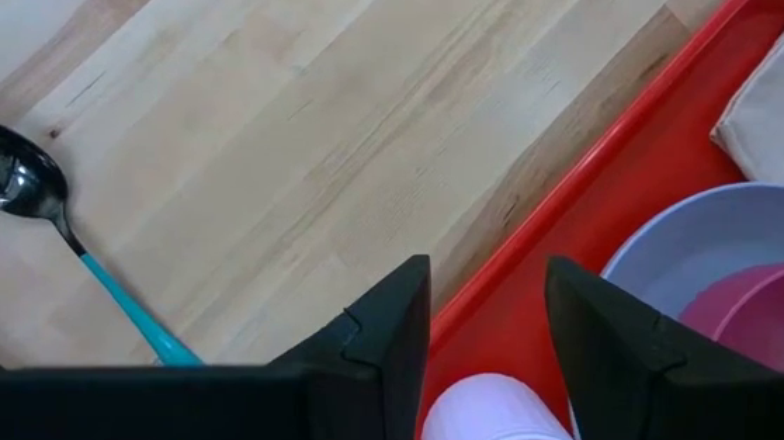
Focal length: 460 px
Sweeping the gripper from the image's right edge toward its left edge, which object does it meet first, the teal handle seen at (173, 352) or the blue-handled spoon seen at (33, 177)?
the teal handle
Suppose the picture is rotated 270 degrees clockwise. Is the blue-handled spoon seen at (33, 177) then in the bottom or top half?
bottom
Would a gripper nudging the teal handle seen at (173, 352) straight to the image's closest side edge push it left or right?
left
